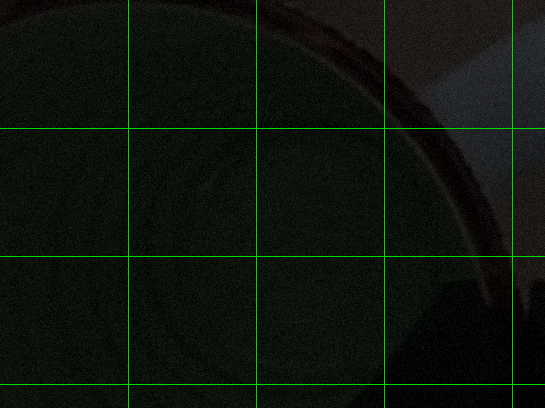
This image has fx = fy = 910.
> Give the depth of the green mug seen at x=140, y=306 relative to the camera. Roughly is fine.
Relative to the camera, the green mug seen at x=140, y=306 sits at a depth of 0.15m.
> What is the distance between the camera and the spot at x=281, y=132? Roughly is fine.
The z-distance from the camera to the spot at x=281, y=132 is 0.15m.
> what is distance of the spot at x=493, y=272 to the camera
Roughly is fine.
The spot at x=493, y=272 sits 0.09m from the camera.
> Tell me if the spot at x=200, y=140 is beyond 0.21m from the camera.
no
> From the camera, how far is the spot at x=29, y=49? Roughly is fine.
The estimated depth of the spot at x=29, y=49 from the camera is 0.12m.
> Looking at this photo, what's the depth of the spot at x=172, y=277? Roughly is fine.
The spot at x=172, y=277 lies at roughly 0.16m from the camera.
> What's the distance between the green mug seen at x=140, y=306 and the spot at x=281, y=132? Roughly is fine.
From the green mug seen at x=140, y=306 to the spot at x=281, y=132 it is 0.04m.
